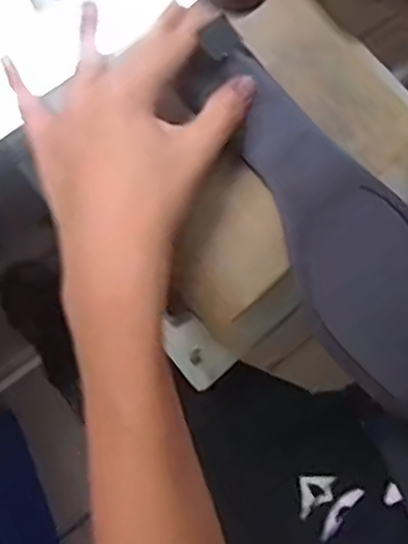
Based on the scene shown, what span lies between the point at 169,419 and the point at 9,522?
68.6cm

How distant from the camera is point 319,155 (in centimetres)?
38.3

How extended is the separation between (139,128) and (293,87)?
0.108 m

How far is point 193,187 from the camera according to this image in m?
0.339

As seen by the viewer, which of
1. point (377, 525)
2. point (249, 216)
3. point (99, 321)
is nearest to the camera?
point (99, 321)

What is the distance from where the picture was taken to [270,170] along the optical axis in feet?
1.255

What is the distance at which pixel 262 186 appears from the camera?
0.383m

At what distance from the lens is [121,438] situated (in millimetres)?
326

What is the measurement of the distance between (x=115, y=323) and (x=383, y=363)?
0.152m

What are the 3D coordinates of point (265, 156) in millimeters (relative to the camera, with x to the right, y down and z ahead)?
(35, -65, 383)

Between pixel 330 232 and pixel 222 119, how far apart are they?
0.294ft

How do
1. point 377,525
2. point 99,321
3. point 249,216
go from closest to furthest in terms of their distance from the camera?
point 99,321, point 249,216, point 377,525

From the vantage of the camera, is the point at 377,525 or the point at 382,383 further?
the point at 377,525

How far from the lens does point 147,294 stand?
0.329 metres

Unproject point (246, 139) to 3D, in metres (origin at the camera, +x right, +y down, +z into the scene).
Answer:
(0.024, -0.075, 0.381)

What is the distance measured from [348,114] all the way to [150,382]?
0.188 meters

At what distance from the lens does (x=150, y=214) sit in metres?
0.328

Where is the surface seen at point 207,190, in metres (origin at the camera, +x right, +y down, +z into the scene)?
(0.002, -0.046, 0.382)

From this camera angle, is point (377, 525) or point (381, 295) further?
point (377, 525)

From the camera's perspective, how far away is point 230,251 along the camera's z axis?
0.381 metres

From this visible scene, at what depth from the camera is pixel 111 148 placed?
0.326 meters

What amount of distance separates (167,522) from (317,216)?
16.9 cm
